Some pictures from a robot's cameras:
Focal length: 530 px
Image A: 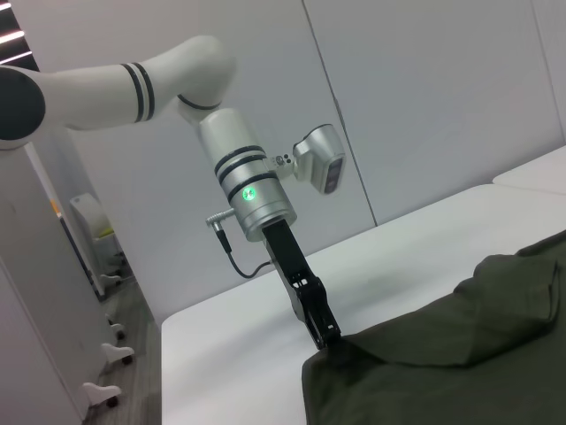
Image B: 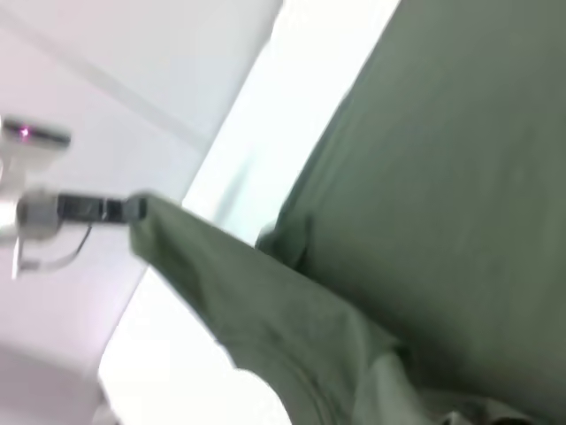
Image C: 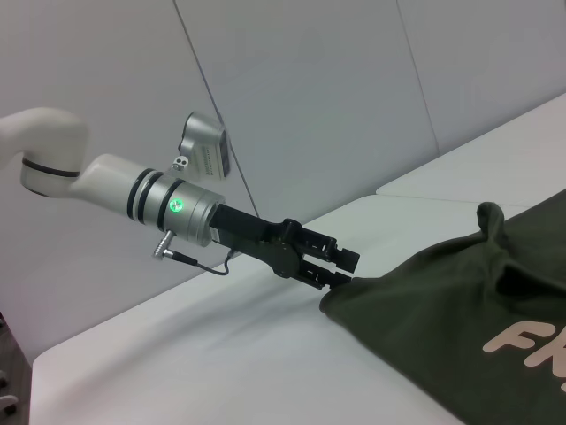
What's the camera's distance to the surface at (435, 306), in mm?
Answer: 476
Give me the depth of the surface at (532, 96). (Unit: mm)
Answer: 1106
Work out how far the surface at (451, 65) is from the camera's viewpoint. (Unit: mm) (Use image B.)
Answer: 491
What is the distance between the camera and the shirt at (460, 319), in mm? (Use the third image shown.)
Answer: 443
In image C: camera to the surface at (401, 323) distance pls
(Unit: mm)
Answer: 464
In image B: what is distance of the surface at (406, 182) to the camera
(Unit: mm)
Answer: 469
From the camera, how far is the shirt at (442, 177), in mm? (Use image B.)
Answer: 437
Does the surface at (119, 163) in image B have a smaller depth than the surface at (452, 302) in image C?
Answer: no
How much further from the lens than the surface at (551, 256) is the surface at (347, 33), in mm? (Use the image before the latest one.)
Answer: 370
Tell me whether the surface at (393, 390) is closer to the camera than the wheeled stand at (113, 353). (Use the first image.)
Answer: yes
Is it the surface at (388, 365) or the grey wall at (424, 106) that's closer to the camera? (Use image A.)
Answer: surface at (388, 365)
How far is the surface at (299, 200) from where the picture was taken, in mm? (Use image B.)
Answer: 598
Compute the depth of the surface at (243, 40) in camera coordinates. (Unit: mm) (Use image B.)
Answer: 938
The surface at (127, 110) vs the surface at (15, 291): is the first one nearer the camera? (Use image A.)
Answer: yes
